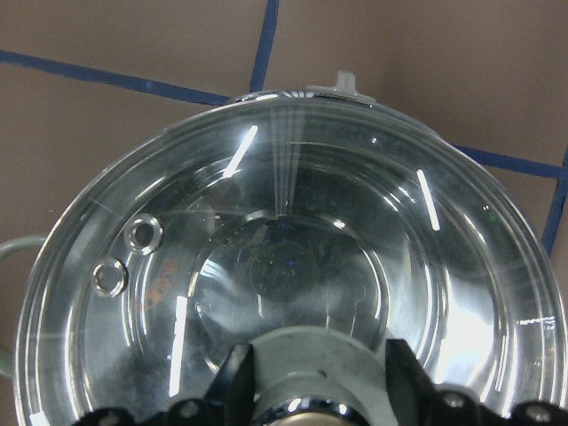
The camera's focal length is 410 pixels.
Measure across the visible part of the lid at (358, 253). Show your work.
Real size ≈ 21.4 cm
Edges: (37, 261), (542, 249)
Apparent size = √((542 - 37)² + (261 - 249)²) = 505 px
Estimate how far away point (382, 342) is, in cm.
23.8
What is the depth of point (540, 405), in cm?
10.3
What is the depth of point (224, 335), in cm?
23.6
